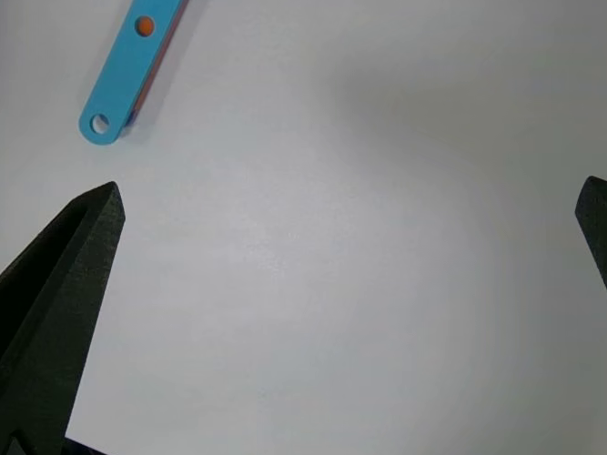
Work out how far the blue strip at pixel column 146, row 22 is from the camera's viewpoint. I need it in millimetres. 275 millimetres.
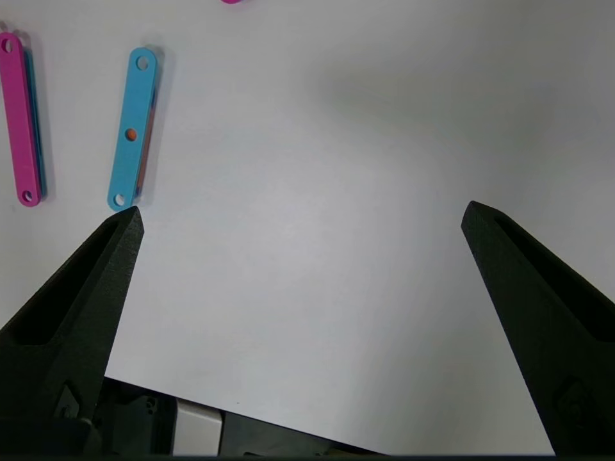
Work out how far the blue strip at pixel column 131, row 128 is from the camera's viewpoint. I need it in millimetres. 293 millimetres.
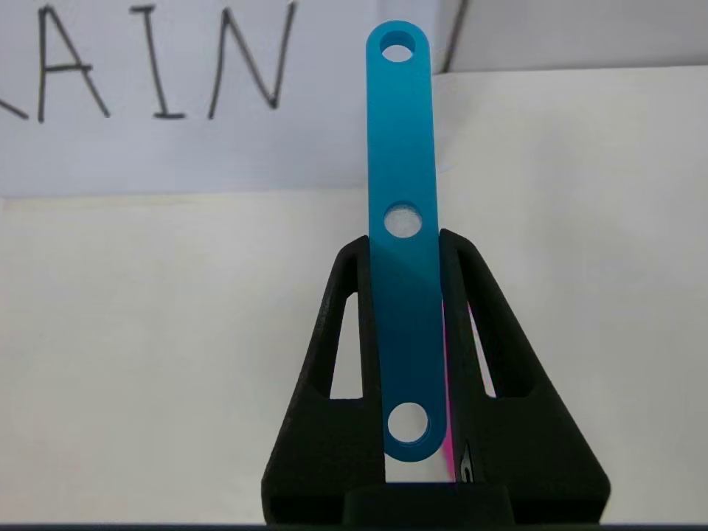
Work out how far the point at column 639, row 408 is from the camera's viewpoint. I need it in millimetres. 244 millimetres.
